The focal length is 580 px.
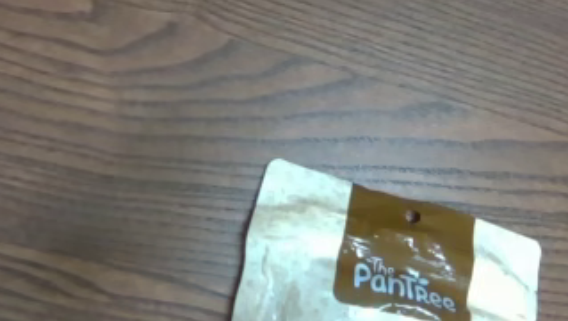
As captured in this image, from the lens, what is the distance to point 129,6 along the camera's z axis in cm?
29.7

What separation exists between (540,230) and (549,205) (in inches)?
0.60

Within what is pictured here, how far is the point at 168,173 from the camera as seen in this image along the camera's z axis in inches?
11.30

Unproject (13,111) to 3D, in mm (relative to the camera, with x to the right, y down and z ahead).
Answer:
(-123, -21, 283)

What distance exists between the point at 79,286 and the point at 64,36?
0.385ft

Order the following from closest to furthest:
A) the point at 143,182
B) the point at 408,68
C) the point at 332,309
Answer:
the point at 332,309 < the point at 143,182 < the point at 408,68

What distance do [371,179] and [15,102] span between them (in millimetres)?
173

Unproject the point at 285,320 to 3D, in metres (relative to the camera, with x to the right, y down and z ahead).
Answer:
(0.001, 0.074, 0.263)

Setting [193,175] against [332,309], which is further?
[193,175]

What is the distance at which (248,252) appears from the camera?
0.926ft

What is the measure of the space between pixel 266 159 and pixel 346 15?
0.287 feet

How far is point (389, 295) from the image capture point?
0.268 m

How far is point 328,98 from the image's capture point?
0.302 metres

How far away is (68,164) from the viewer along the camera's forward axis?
0.282m

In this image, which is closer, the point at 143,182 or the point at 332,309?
the point at 332,309

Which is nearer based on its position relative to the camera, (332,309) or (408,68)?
(332,309)

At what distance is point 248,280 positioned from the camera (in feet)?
0.911

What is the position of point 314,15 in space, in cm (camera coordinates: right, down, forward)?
(1.7, -7.4, 30.8)

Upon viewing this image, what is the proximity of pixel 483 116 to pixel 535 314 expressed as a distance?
4.41 inches

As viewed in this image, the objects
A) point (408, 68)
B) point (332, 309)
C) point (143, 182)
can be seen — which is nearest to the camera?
point (332, 309)

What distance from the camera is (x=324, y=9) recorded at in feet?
1.013

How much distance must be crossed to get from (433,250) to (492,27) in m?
0.130

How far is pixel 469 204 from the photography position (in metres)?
0.303
